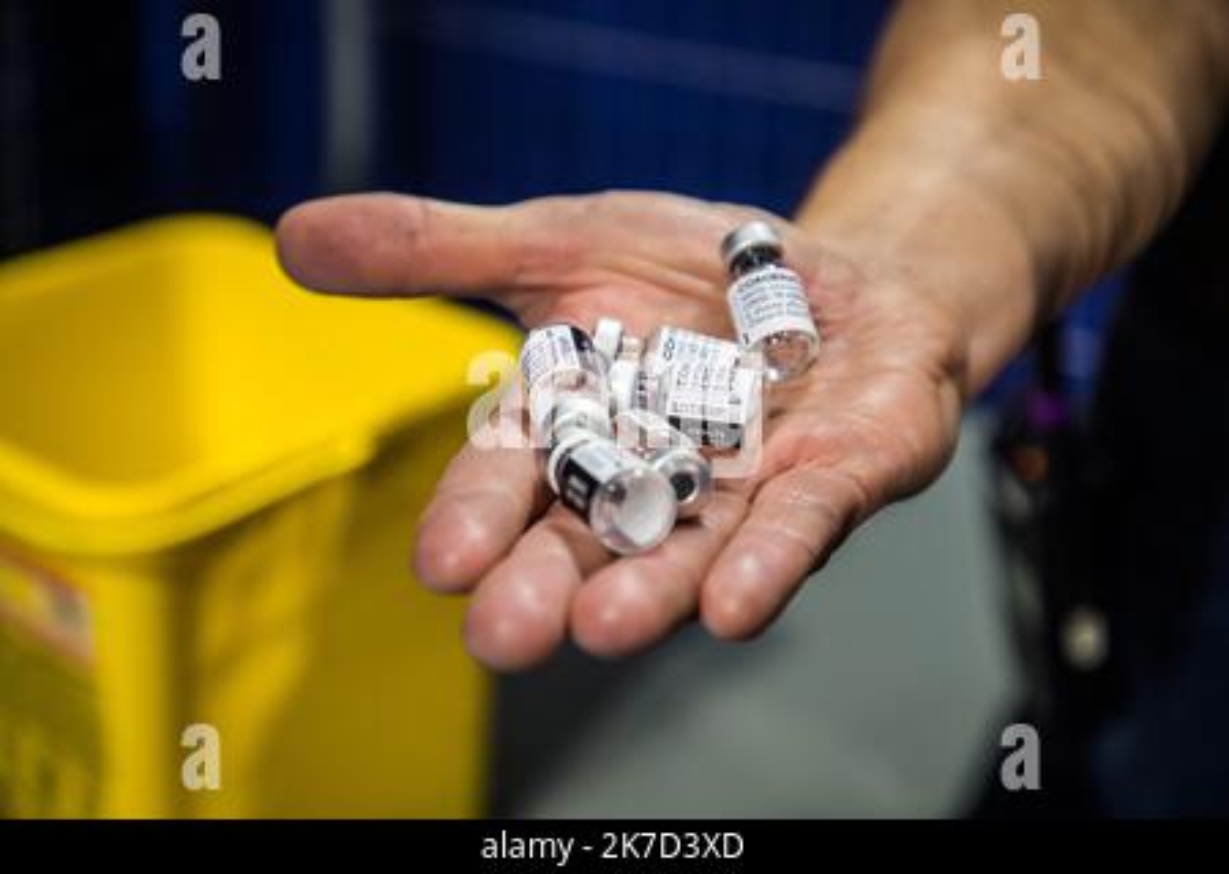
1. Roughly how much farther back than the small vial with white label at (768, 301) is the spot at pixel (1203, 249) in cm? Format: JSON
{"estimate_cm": 12.0}
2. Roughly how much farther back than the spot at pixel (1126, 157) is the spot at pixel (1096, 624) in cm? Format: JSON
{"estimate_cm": 9.5}
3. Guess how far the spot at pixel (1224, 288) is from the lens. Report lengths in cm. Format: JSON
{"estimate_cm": 61.1}
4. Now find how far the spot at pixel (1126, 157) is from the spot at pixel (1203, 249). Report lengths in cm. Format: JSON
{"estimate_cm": 6.0}
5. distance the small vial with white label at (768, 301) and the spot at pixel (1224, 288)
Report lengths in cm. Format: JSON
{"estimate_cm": 17.5}
